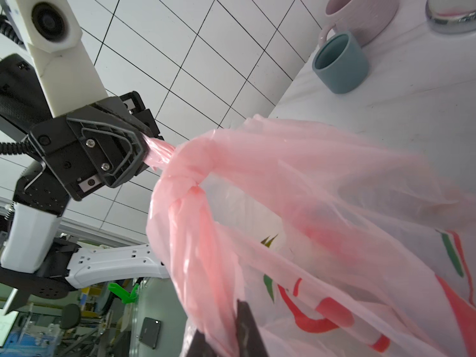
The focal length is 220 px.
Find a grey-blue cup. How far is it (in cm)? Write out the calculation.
Position in the image: (340, 64)
Edges: (325, 43), (358, 85)
Size in the image = sqrt((358 - 325)^2 + (85 - 43)^2) = 53 px
Physical size ≈ 9.7 cm
Distance = focal length * physical size / size in the image = 220 * 9.7 / 53 = 40.3 cm
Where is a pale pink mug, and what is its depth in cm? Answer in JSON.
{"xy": [363, 18], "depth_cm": 39.2}
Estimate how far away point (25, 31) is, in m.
0.153
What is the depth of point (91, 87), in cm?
19.9
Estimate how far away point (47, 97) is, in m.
0.183
